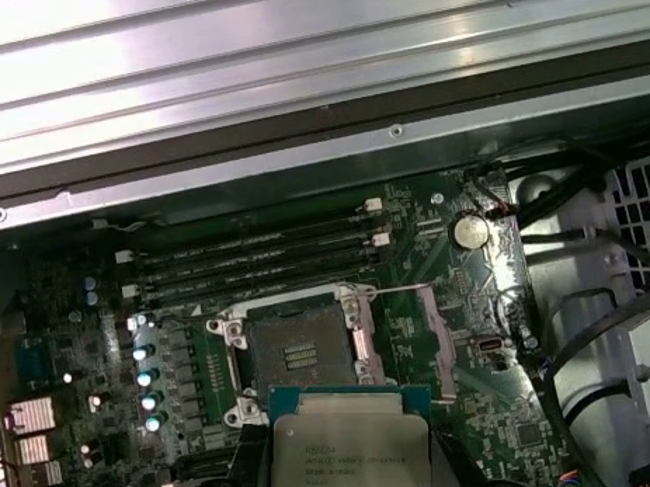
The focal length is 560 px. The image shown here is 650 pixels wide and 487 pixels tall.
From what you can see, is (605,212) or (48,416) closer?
(48,416)

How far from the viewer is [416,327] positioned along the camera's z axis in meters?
0.331

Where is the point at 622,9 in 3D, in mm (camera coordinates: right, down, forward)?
(195, -153, 358)

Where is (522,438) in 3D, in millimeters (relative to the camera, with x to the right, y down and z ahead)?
(116, 114, 328)

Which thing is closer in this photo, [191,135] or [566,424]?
[191,135]

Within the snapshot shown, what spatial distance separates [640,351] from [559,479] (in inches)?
4.51

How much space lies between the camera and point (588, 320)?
13.56 inches

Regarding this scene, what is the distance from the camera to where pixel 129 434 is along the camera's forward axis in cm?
32.8

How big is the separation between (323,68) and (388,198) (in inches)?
3.88

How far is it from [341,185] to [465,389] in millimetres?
140

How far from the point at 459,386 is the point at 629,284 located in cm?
12.1

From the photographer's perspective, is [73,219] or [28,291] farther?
[28,291]

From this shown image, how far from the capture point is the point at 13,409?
300 mm

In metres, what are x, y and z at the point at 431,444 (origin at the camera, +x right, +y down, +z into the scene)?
(0.028, 0.053, 0.148)

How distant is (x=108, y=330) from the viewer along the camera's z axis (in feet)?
1.086

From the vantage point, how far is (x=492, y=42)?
14.07 inches

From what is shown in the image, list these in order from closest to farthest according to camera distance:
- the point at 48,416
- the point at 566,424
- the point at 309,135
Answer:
1. the point at 309,135
2. the point at 48,416
3. the point at 566,424

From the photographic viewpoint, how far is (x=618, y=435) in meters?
0.340

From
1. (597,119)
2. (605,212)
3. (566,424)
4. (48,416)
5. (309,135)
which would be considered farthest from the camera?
(605,212)

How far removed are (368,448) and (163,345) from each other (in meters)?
0.210

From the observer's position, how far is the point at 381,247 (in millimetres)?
319

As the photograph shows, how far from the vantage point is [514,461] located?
1.074 ft

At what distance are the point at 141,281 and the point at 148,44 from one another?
159 millimetres
